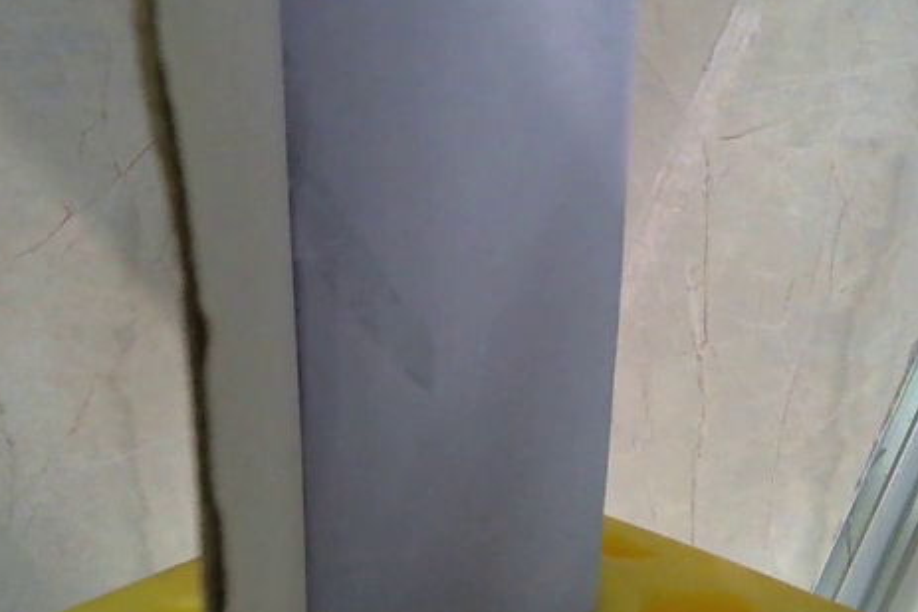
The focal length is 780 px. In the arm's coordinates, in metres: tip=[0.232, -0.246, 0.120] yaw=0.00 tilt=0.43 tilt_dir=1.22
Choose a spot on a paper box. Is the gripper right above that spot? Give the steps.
Paper box: pixel (455, 282)
Spot straight below the gripper: (439, 558)
Gap right in the picture ≈ -0.003 m
Gap up in the picture ≈ 0.035 m
Picture right, in the arm's axes = (cos(yaw), sin(yaw)) = (cos(0.00), sin(0.00)) = (1.000, 0.000)
Picture up, in the arm's axes = (-sin(yaw), cos(yaw)) = (0.000, 1.000)
Move = gap right × picture right + gap up × picture up = -0.003 × (1.000, 0.000) + 0.035 × (0.000, 1.000) = (-0.003, 0.035) m
Target = tip + move = (0.232, -0.246) + (-0.003, 0.035) = (0.229, -0.211) m
Length of the move = √((-0.003)² + 0.035²) = 0.035 m
Lined up (within 0.02 m)? 0.035 ≥ 0.02, so no
